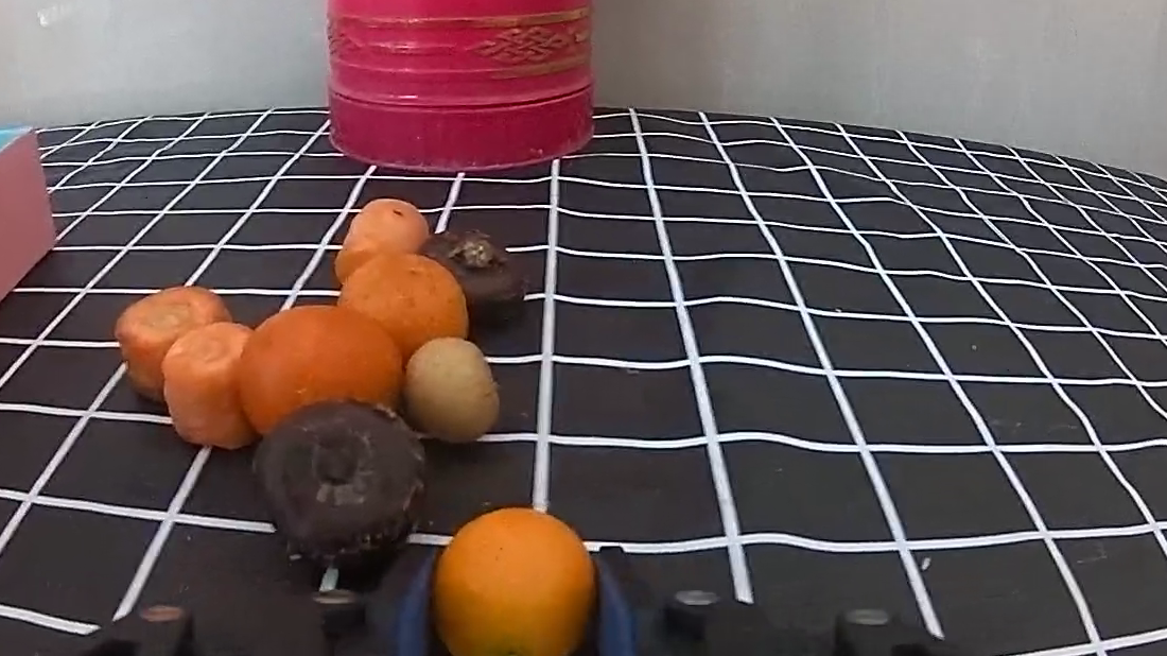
Q: If this photo were printed as a transparency, would the dark wrinkled fruit near [341, 471] appear on the right or left when viewed face-down?
A: right
Q: In top-left-origin pixel coordinates, would checking whether the y of the small orange near [516, 591] is below the y of the pale round fruit near [452, 390] numerically return true?
A: no
